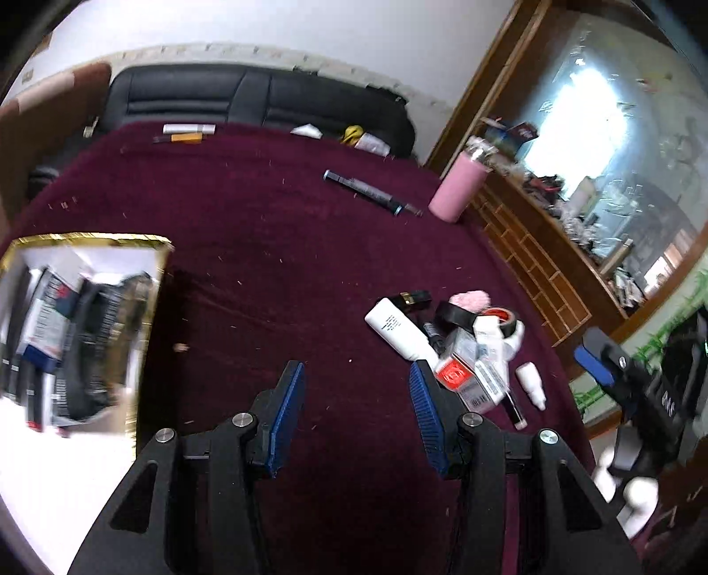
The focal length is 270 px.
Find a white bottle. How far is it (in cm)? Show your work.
Location: (389, 322)
Opposite edges: (394, 348), (415, 326)
Size in pixels = sqrt((415 - 394)^2 + (348 - 326)^2) = 30 px
Physical size: about 2.9 cm
Distance from the camera = focal length * physical size / size in pixels = 270 * 2.9 / 30 = 26.1 cm
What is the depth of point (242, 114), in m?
1.002
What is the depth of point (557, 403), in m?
0.298
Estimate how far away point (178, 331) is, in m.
0.191
